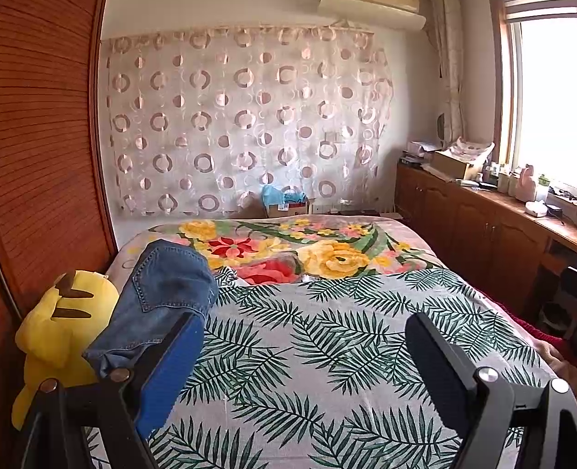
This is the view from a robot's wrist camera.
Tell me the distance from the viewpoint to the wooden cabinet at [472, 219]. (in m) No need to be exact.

about 1.4 meters

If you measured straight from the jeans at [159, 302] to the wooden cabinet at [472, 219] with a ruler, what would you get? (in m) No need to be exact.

about 1.6 meters

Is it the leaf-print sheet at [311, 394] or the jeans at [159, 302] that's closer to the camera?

the leaf-print sheet

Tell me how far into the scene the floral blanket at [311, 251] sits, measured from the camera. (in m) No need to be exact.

about 1.1 meters

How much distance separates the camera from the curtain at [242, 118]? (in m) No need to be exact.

about 1.8 meters

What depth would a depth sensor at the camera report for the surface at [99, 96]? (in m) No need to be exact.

about 1.6 meters

